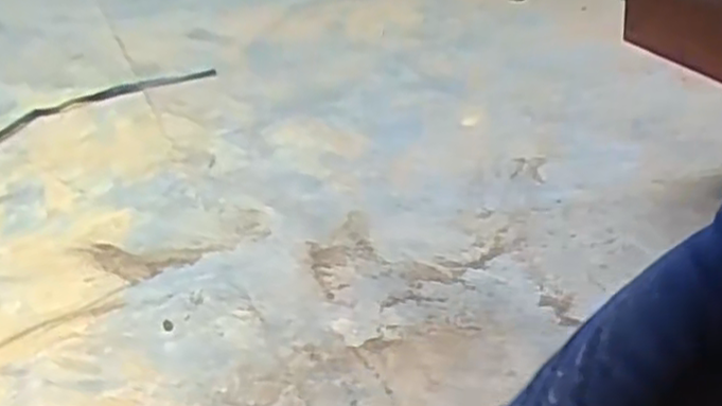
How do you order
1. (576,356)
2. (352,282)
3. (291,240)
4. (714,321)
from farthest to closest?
(291,240) → (352,282) → (576,356) → (714,321)

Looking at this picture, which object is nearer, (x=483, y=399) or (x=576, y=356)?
(x=576, y=356)

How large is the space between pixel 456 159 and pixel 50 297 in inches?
26.41

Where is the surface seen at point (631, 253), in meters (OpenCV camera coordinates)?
(0.361, 0.067, 0.967)

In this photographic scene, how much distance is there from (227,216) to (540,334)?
573 millimetres

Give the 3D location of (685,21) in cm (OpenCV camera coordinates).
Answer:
(35.7, -19.7, 82.2)

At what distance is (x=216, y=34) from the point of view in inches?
80.01

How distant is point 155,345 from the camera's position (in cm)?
95.8

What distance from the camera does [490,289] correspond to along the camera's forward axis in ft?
3.135

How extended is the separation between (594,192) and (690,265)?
86.3cm

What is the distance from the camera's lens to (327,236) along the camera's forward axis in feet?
3.741

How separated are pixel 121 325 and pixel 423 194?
50.1cm

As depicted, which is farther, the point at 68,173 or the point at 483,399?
the point at 68,173

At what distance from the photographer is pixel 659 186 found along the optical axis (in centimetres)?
113.8

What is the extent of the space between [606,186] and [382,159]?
0.395 m

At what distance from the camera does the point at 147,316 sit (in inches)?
40.05

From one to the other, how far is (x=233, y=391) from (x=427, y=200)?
493 mm

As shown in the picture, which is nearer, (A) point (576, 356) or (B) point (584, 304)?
(A) point (576, 356)

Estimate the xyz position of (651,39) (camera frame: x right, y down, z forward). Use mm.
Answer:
(355, -197, 915)

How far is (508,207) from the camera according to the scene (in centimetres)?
114.2

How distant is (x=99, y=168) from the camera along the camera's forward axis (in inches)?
57.43

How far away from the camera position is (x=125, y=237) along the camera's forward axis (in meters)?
1.213

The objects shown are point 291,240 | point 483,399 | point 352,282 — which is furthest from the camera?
point 291,240
